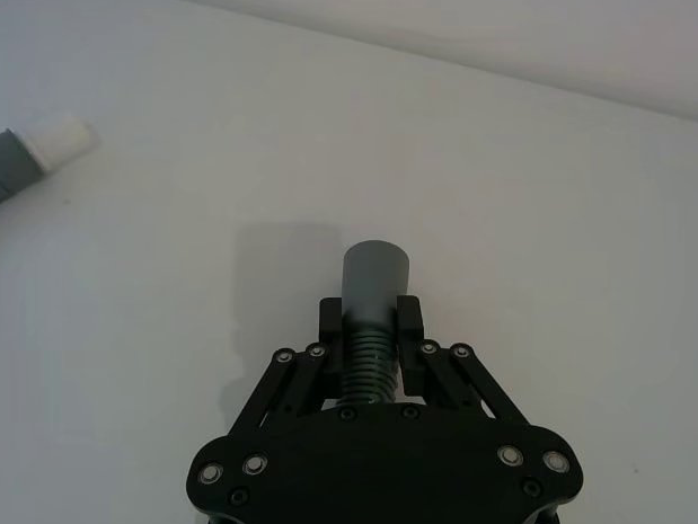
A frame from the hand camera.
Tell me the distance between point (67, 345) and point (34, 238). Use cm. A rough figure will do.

Approximately 6 centimeters.

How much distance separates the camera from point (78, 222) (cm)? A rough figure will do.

Roughly 22 centimeters.

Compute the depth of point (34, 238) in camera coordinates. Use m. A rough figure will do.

I'd say 0.22 meters.

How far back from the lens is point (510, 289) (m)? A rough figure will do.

0.21 meters or so.

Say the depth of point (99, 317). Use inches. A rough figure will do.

Maybe 8 inches.

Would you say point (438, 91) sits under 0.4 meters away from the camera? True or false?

True.

